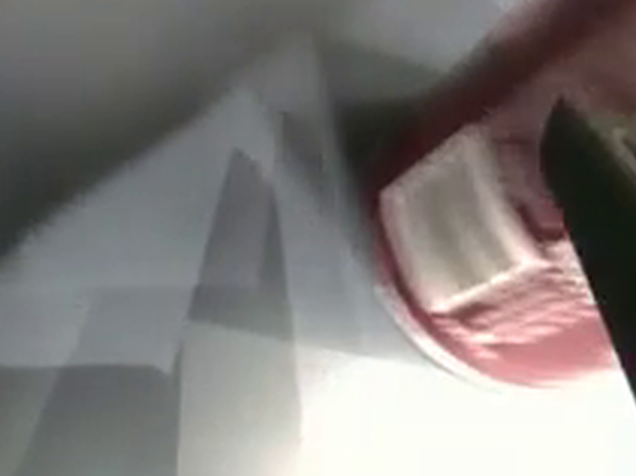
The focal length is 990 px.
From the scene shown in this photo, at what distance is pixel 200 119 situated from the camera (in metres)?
0.192

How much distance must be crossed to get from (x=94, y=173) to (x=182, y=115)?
0.073 feet

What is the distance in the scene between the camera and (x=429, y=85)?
8.52 inches

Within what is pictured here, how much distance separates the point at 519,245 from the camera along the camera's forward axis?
0.163 meters

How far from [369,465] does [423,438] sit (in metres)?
0.012

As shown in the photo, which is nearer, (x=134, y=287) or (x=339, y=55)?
(x=134, y=287)

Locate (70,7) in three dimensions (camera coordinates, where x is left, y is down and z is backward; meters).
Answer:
(0.049, -0.046, -0.189)

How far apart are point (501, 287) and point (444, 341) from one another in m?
0.027

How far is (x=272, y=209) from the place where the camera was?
0.192m

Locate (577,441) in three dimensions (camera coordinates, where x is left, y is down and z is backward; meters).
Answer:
(-0.046, 0.037, -0.201)

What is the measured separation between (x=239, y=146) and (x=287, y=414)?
52 mm

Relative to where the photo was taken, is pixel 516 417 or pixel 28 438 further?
pixel 516 417

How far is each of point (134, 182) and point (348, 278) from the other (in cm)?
4.5

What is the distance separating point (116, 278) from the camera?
0.175 metres

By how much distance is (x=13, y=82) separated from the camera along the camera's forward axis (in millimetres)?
179

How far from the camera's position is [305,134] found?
201 mm

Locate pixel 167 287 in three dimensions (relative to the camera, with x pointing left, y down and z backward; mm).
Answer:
(27, 9, -178)

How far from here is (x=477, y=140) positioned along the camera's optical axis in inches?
6.56

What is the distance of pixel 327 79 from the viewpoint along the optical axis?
207 millimetres
